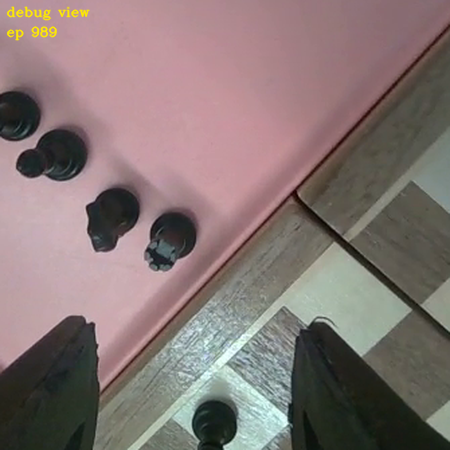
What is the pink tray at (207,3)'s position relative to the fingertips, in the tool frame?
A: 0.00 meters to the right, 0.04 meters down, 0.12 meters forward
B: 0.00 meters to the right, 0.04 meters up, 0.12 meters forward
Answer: B
